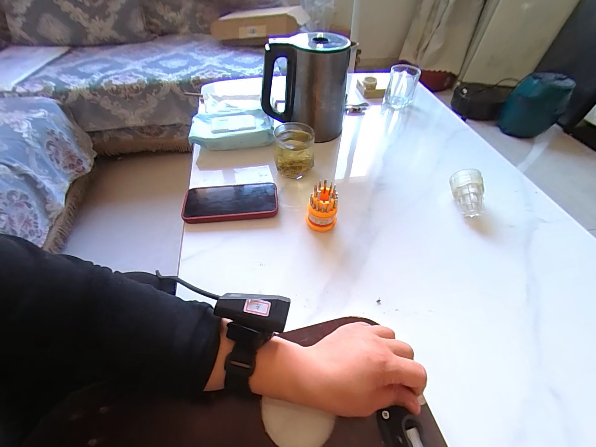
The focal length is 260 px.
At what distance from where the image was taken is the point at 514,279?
38.6 cm

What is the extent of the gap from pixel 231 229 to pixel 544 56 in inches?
101.59

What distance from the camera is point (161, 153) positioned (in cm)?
127.3

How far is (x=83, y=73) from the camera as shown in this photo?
43.70 inches

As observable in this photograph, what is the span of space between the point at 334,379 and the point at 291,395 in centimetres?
4.2

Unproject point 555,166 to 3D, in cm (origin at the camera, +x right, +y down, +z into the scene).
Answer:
(170.1, -38.0, 169.7)

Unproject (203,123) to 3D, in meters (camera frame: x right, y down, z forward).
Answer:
(-0.214, -0.227, 0.584)

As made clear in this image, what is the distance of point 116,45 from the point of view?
1.29 metres

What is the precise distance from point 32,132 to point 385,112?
1115 millimetres

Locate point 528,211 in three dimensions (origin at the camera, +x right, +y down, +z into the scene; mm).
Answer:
(429, -22, 478)

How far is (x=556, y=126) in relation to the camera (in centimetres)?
162.2

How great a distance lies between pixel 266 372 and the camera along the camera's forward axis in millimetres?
240

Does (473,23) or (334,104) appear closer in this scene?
(334,104)

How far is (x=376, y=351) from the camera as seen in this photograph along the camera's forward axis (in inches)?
9.81

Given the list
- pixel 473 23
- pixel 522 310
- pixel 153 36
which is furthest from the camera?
pixel 473 23

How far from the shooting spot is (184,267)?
0.39 meters

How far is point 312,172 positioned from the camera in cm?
52.0

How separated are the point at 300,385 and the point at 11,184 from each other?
97.0cm

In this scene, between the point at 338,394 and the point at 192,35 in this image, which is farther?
the point at 192,35

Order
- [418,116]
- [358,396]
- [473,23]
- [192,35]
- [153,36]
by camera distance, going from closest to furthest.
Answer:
[358,396]
[418,116]
[153,36]
[192,35]
[473,23]

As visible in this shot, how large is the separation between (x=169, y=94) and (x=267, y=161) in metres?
0.76

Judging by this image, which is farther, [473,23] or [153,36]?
[473,23]

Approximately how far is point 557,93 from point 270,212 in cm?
193.1
